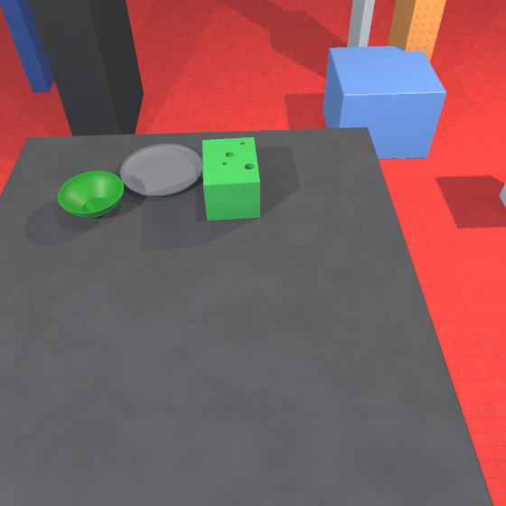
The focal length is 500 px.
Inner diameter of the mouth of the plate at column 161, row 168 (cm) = 13.4
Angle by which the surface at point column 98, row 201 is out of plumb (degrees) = 89
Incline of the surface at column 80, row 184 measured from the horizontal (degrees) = 53
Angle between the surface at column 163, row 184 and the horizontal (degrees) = 0
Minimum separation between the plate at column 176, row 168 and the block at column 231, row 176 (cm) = 0.5
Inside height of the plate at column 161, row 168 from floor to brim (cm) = 0.9
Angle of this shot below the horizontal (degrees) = 48
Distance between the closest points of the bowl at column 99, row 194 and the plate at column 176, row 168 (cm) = 1.8
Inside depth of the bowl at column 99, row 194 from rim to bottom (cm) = 3.1
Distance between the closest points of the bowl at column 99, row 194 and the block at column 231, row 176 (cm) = 12.3
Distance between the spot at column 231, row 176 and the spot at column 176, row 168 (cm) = 15.9
